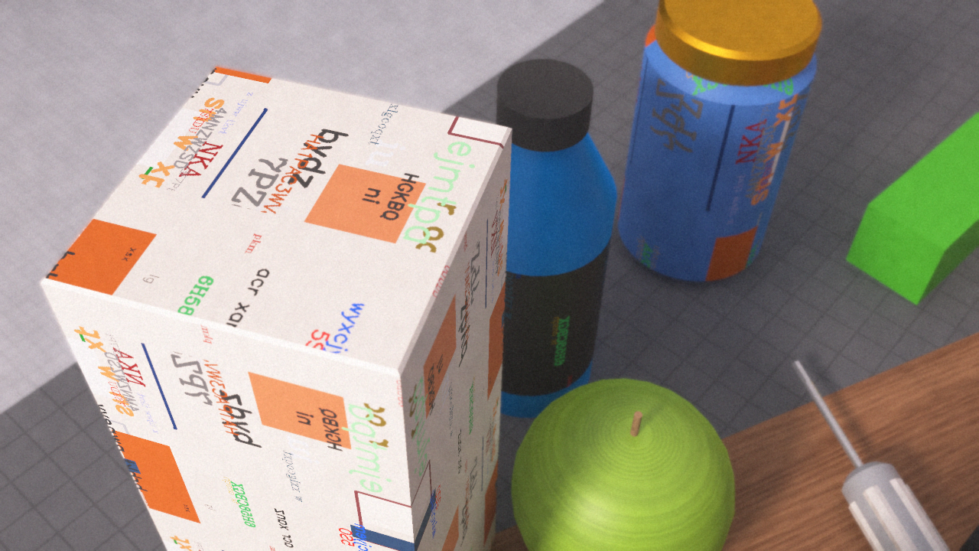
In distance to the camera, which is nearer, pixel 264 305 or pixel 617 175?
pixel 264 305

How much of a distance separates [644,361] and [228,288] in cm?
25.8

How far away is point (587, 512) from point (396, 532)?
0.323 ft

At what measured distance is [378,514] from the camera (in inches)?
8.60

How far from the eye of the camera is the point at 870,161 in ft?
1.66

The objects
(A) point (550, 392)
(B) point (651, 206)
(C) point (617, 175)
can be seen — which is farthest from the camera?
(C) point (617, 175)

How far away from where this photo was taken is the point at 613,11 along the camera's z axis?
58.9 cm

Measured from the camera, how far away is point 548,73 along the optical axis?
1.041 feet

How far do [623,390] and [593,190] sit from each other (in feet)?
0.22

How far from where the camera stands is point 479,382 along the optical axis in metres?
0.26

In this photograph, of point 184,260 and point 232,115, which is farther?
point 232,115

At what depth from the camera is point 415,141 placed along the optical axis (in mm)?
218

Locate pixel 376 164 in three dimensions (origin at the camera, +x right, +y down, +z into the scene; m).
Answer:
(-0.024, -0.023, 0.213)

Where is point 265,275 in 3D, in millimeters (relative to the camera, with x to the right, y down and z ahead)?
(-43, 0, 192)

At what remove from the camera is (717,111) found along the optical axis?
373 millimetres

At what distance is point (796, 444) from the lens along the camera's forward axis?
1.287ft

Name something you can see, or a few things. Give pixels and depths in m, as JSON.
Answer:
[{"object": "block", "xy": [924, 219], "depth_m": 0.428}, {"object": "bottle", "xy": [551, 233], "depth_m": 0.325}]

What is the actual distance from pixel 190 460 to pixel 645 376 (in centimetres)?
22.9
